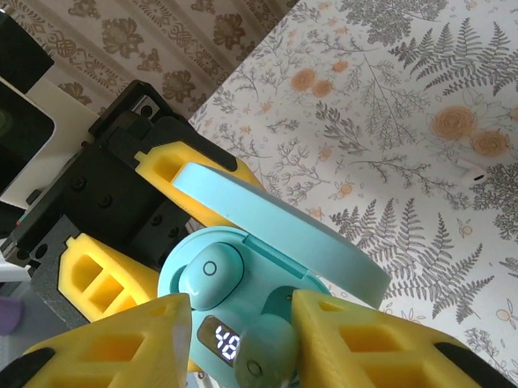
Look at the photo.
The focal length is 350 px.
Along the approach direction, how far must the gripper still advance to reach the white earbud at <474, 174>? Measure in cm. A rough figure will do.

23 cm

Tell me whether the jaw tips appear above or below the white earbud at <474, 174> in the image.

Below

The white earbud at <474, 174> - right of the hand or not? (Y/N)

Y

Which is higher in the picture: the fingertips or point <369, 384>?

The fingertips

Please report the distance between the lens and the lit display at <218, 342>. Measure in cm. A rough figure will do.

10 cm

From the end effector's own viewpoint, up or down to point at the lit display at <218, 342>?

Down

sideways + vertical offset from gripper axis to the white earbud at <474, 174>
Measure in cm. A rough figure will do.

Right by 23 cm, down by 7 cm

